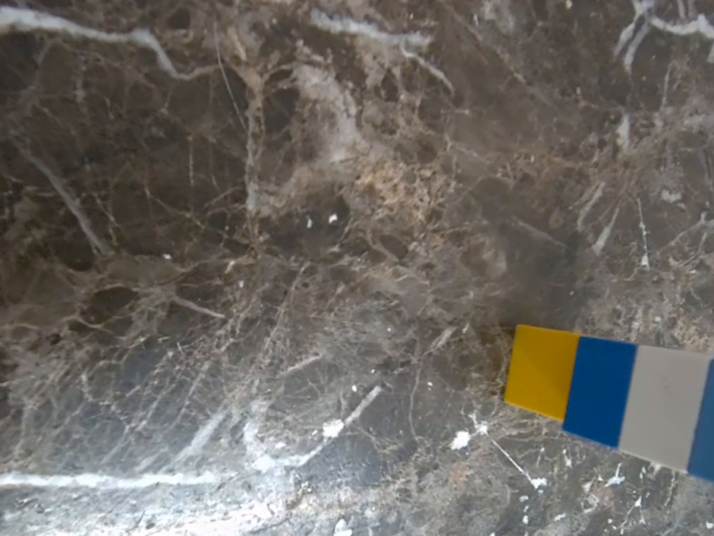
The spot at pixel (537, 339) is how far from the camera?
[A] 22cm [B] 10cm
A
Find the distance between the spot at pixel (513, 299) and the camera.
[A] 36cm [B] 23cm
B
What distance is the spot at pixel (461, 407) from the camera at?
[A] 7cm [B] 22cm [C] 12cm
B
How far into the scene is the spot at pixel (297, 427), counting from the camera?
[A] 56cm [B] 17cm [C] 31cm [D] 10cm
B
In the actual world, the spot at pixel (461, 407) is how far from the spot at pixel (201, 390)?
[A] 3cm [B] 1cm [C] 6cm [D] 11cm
D
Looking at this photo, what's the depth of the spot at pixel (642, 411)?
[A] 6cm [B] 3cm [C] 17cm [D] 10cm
C
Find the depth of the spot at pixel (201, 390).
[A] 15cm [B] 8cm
A
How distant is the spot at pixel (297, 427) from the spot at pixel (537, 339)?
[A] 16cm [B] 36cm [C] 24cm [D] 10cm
D
